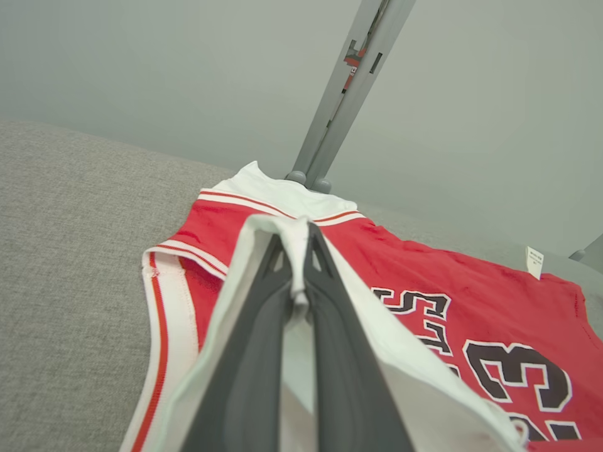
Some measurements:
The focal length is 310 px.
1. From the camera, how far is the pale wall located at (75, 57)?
The camera is 43.5 cm from the pale wall located at (75, 57).
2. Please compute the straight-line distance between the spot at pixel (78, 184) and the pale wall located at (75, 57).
~36.8 cm
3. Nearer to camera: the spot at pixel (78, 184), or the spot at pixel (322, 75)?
The spot at pixel (78, 184) is in front.
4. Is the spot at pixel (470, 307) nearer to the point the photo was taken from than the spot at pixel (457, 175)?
yes
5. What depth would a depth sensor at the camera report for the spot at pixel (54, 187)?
20.3 cm or so.
